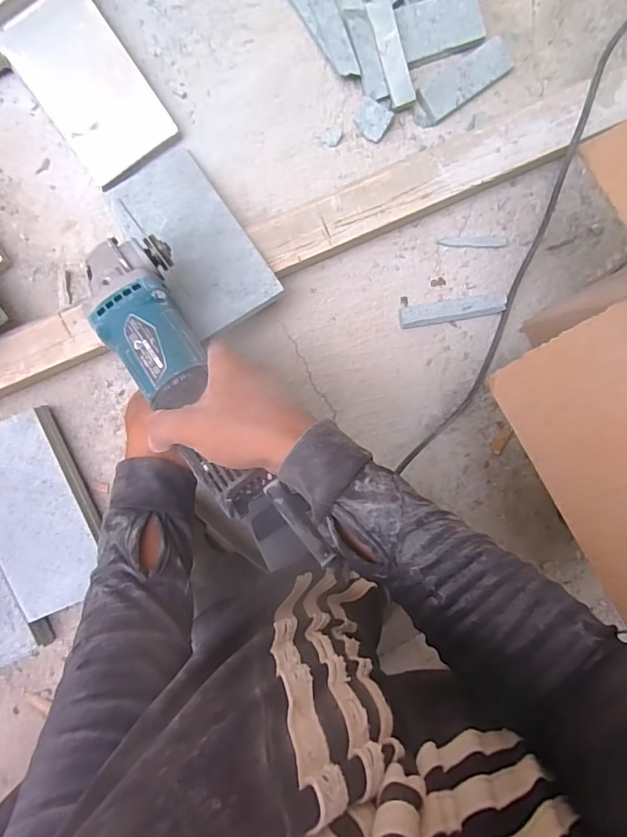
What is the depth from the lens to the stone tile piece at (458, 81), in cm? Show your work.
Edges: (414, 115), (507, 49)
Physical size parallel to the image plane ≈ 11.8 cm
Size in the image = √((507 - 414)² + (115 - 49)²) = 114 px
Focal length ≈ 470 px
Distance from the camera = focal length · physical size / size in the image = 470 · 11.8 / 114 = 48.6 cm
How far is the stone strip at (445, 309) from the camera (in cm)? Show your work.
Edges: (398, 312), (504, 309)
Physical size parallel to the image plane ≈ 11.6 cm
Size in the image = √((504 - 398)² + (312 - 309)²) = 106 px
Distance from the camera = focal length · physical size / size in the image = 470 · 11.6 / 106 = 51.4 cm
